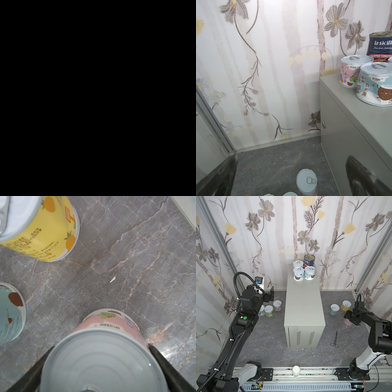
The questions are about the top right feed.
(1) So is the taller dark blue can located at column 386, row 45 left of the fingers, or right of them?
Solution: right
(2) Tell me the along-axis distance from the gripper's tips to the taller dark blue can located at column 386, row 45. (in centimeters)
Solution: 21.5 centimeters
